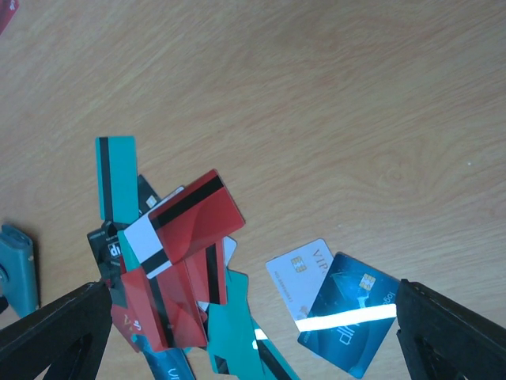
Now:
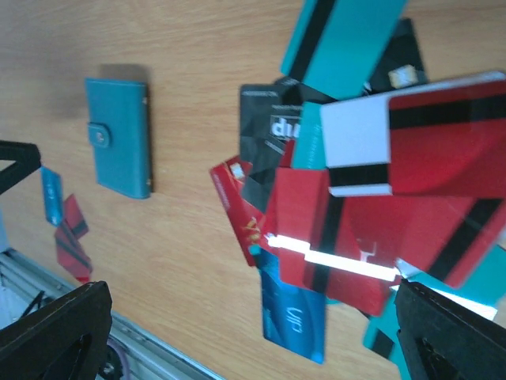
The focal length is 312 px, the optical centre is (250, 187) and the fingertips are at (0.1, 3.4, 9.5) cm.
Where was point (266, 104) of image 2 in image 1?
[103, 239]
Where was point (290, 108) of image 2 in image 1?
[114, 237]
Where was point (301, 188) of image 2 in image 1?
[135, 282]
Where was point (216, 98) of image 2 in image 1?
[78, 247]
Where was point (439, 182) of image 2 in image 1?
[187, 248]
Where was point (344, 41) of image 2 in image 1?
[121, 193]
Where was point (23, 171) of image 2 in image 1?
out of view
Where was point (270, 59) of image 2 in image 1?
[95, 214]
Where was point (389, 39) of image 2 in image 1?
[138, 185]
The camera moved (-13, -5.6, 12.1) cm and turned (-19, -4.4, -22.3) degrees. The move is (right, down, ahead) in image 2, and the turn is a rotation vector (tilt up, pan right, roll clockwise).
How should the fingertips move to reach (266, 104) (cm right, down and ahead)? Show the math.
In image 1: (103, 239)
Lens distortion: small
Corrected for the turn = (103, 239) rotated by (19, 4.4, 22.3) degrees = (139, 82)
Shift in x = 139 − 266 = -127 px
Pixels from centre = 139 − 250 = -111 px
Depth = (focal length × move right − pixels from centre × move ahead) ÷ shift = (312 × (-13) − (-111) × 12.1) ÷ (-127) = (-4056 − (-1343.1)) ÷ (-127) = -2712.9 ÷ (-127) = 21.4 cm
Right of the camera = (x − centre x) × depth ÷ focal length = (266 − 250) × 21.4 ÷ 312 = 1.1 cm
Down from the camera = (y − centre y) × depth ÷ focal length = (104 − 187) × 21.4 ÷ 312 = -5.7 cm
From the fingertips = (right, down, depth) − fingertips = (1.1, -5.7, 21.4) − (0.1, 3.4, 9.5) = (1.0, -9.1, 11.9) cm
Between the fingers? no
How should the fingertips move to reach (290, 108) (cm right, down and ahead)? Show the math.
In image 1: (114, 237)
Lens distortion: small
Corrected for the turn = (114, 237) rotated by (19, 4.4, 22.3) degrees = (149, 84)
Shift in x = 149 − 290 = -141 px
Pixels from centre = 149 − 250 = -101 px
Depth = (focal length × move right − pixels from centre × move ahead) ÷ shift = (312 × (-13) − (-101) × 12.1) ÷ (-141) = (-4056 − (-1222.1)) ÷ (-141) = -2833.9 ÷ (-141) = 20.1 cm
Right of the camera = (x − centre x) × depth ÷ focal length = (290 − 250) × 20.1 ÷ 312 = 2.6 cm
Down from the camera = (y − centre y) × depth ÷ focal length = (108 − 187) × 20.1 ÷ 312 = -5.1 cm
From the fingertips = (right, down, depth) − fingertips = (2.6, -5.1, 20.1) − (0.1, 3.4, 9.5) = (2.5, -8.5, 10.6) cm
Between the fingers? no
